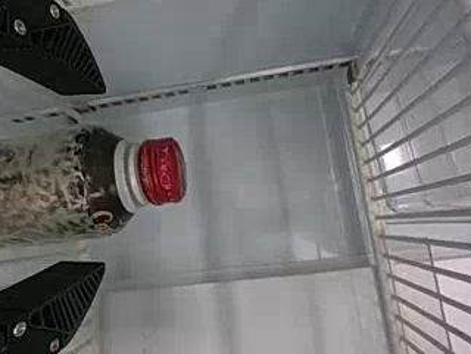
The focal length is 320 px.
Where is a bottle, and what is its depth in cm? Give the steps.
Location: (34, 191)
Edges: (60, 130), (72, 239)
Size in pixels = √((72 − 60)² + (239 − 130)²) = 110 px
Actual size ≈ 5.9 cm
Depth = focal length × actual size ÷ size in pixels = 320 × 5.9 ÷ 110 = 17.2 cm
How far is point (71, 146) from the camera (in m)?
0.162
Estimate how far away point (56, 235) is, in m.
0.172
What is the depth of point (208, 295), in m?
0.307
